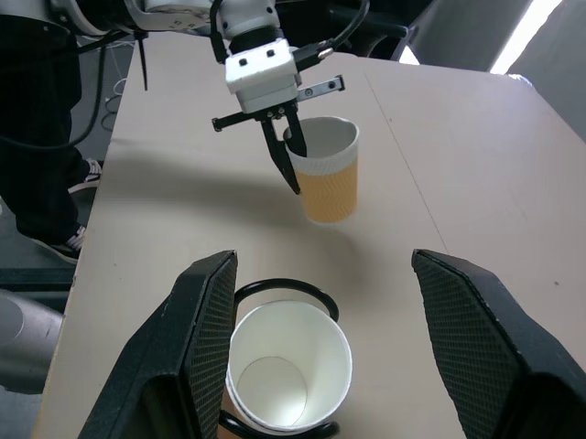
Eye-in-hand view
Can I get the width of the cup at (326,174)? 2.3 inches
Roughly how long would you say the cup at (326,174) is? 4.0 inches
